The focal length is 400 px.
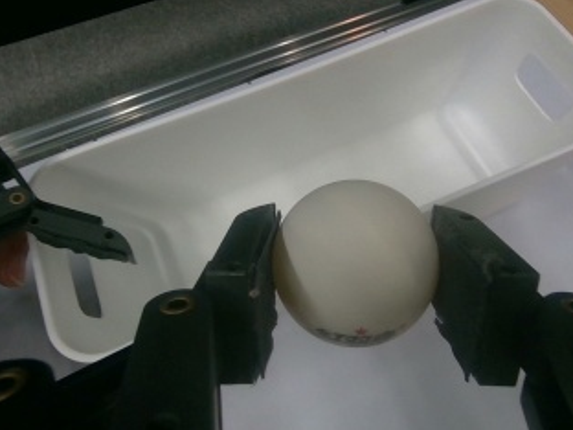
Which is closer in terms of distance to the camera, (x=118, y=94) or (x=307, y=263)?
(x=307, y=263)

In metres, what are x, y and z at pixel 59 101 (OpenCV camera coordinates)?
(-0.697, -0.349, 1.277)

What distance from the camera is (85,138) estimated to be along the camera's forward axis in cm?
121.6

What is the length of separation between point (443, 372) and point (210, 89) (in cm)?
116.6

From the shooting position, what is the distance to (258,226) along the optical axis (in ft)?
0.302

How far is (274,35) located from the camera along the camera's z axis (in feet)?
4.235

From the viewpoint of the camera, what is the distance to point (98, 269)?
21.1cm

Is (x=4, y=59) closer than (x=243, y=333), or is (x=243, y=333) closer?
(x=243, y=333)

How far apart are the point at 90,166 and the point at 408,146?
0.205 meters

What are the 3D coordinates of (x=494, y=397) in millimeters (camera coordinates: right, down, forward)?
(120, 105, 221)

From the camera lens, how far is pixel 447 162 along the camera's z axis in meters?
0.278

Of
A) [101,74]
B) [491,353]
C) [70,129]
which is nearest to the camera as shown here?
[491,353]

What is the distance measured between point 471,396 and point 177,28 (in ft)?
4.614

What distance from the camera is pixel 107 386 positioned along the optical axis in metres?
0.067

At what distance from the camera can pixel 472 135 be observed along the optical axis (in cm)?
28.2

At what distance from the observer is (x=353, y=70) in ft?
0.710

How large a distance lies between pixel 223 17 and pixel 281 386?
135.0cm

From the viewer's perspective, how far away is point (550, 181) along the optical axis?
0.268 metres

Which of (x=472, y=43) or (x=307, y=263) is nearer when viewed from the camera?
(x=307, y=263)

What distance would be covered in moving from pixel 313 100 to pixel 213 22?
1.267m

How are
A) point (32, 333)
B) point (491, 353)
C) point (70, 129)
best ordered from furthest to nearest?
1. point (70, 129)
2. point (32, 333)
3. point (491, 353)

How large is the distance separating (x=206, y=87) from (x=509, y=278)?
1.267m

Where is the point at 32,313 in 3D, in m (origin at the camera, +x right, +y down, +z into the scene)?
(-0.163, 0.063, 0.266)
